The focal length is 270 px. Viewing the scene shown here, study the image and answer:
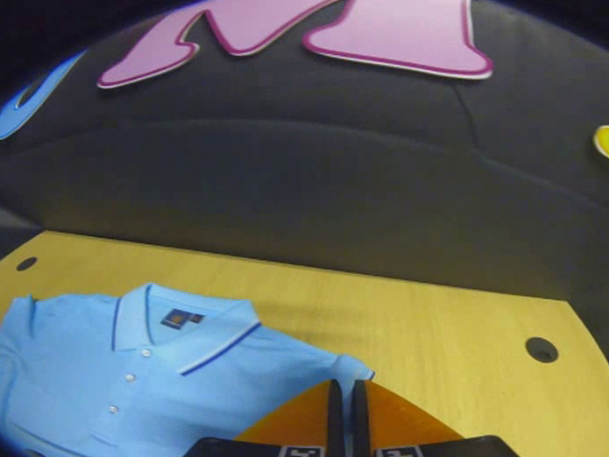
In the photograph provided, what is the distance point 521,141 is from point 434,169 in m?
0.12

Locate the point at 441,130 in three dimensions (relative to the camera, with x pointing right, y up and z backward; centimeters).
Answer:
(12.8, 12.2, -22.7)

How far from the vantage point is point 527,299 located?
33.5 cm

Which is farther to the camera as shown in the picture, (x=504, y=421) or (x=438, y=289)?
(x=438, y=289)

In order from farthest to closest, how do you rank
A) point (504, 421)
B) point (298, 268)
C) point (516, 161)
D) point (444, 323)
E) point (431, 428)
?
point (298, 268) → point (444, 323) → point (516, 161) → point (504, 421) → point (431, 428)

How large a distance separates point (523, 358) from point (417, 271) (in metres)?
0.21

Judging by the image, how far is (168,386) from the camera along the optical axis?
167mm

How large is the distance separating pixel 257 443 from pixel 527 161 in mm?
356

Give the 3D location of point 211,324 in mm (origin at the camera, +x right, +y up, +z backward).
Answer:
(-97, -102, -242)

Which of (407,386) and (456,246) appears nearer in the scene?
(407,386)

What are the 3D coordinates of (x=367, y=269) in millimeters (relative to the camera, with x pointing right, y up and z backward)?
(89, -65, -372)

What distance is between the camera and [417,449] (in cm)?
4.7

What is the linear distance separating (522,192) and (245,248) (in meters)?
0.38

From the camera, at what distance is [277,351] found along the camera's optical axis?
0.723 feet

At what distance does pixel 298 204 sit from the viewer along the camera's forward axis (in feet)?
1.07

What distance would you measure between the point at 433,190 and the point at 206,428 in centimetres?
34.2

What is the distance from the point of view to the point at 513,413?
13.9 cm

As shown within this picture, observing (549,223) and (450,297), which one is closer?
(549,223)

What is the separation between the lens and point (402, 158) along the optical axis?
0.26m

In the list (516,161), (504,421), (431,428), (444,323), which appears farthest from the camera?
(444,323)

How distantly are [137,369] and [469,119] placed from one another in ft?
1.38

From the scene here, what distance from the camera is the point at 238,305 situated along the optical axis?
0.887ft

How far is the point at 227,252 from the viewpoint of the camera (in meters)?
0.40
